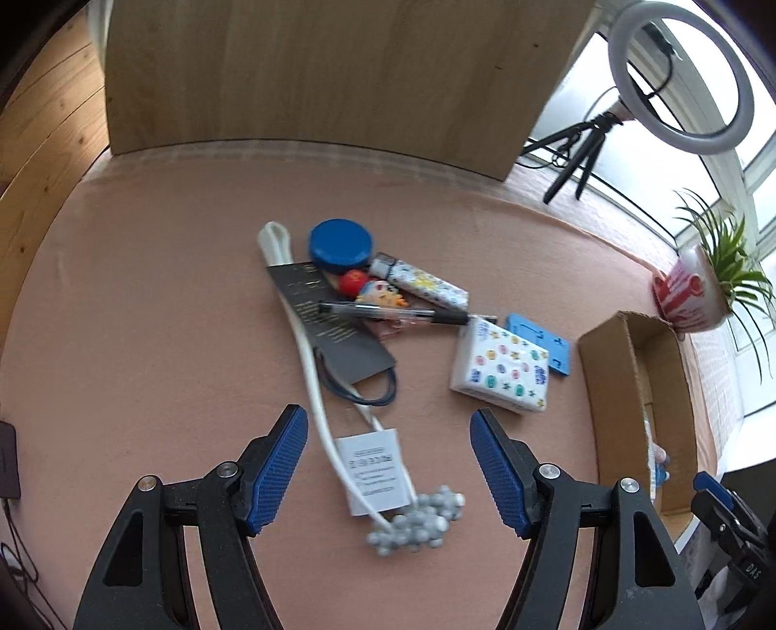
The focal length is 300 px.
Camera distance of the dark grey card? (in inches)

7.4

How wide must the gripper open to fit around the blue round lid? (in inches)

1.9

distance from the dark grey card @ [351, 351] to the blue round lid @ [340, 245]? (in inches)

3.3

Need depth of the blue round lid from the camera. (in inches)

8.7

